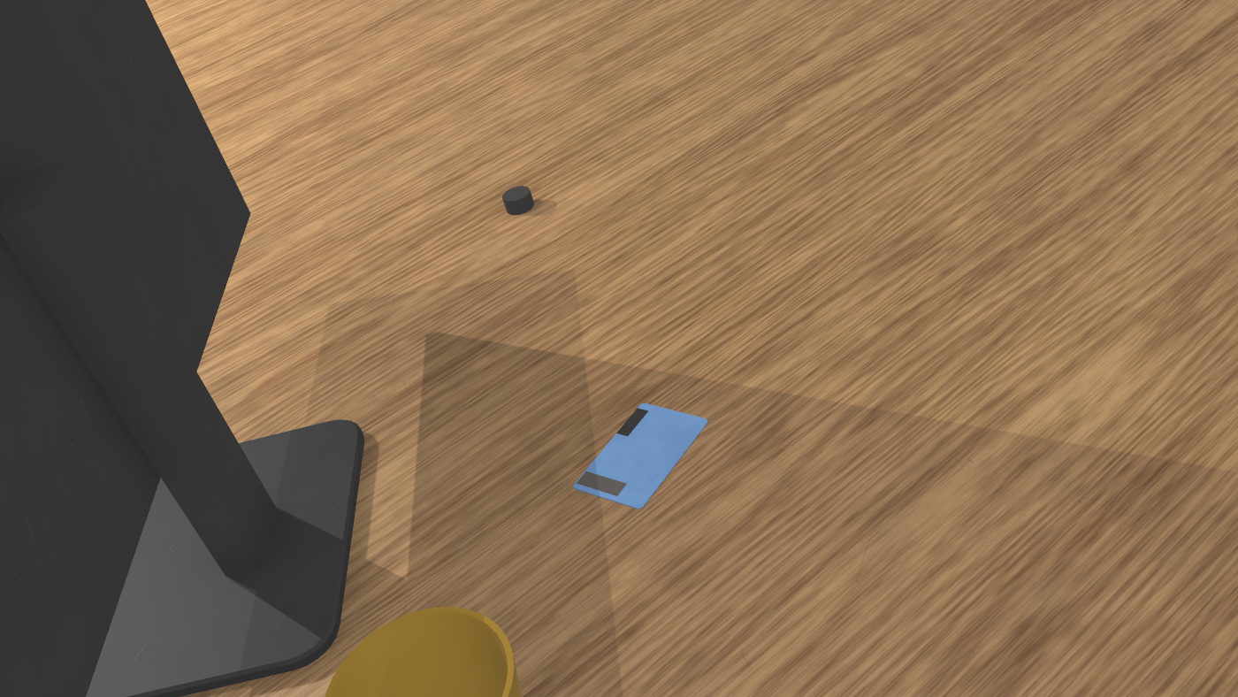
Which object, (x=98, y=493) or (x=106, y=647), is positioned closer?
(x=98, y=493)

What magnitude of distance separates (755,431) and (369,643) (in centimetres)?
29.3

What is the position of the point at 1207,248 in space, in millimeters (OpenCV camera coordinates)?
(399, -68, 774)

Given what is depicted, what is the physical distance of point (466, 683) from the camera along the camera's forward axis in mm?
575

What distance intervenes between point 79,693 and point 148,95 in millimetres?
424

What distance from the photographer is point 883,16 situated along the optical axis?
118.4cm

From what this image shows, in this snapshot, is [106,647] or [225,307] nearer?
[106,647]

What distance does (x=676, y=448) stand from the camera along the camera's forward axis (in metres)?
0.739

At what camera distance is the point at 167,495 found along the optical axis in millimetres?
808

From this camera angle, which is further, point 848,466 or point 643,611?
point 848,466

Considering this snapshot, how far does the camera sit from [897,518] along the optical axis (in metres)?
0.651

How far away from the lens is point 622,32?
1.313 m

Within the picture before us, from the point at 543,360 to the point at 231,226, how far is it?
0.268 meters

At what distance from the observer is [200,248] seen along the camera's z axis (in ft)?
2.681

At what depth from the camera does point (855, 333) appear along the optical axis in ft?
2.591

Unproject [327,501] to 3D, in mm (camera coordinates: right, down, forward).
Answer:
(-194, 102, 762)

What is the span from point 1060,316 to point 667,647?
0.351 m
